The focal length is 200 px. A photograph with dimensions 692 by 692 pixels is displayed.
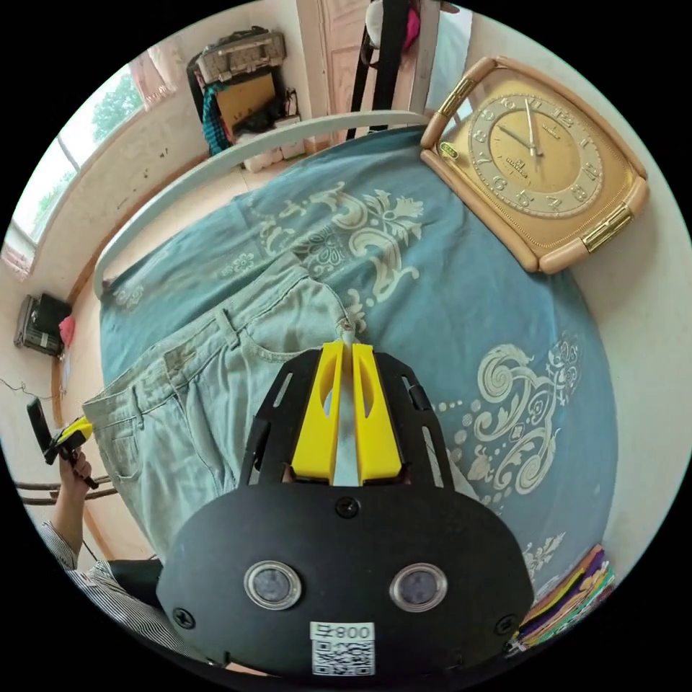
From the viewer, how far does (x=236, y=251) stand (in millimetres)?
272

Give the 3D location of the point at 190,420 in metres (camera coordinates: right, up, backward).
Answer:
(-0.204, -0.087, -0.208)

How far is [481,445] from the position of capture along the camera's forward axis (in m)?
0.217

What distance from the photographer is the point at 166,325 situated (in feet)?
0.820

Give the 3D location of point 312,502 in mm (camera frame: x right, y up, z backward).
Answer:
(-10, -40, -45)

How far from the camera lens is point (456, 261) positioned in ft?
0.857

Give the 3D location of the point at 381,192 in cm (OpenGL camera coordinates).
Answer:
(5.8, 28.3, -28.9)

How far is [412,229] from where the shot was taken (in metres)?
0.272

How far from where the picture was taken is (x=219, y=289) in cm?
25.6

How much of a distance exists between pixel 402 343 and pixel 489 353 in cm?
12.5

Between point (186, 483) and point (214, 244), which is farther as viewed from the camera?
point (214, 244)

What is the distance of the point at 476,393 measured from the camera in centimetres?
22.9

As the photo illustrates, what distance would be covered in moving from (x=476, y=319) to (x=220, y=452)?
0.379 meters

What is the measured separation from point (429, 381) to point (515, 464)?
192mm

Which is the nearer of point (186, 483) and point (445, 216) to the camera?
point (186, 483)

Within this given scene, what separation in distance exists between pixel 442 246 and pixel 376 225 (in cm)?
10.7

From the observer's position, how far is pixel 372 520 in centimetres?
4.2

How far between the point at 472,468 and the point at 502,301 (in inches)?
9.49

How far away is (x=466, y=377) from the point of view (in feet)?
0.766

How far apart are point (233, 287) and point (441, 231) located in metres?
0.331

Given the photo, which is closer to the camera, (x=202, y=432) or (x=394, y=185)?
(x=202, y=432)
